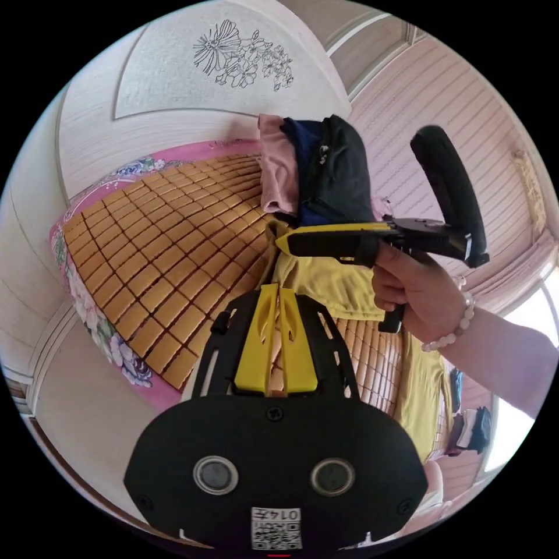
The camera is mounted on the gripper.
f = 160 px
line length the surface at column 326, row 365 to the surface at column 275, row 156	52cm.
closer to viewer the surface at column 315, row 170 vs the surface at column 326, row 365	The surface at column 326, row 365.
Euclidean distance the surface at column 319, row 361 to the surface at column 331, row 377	1cm.
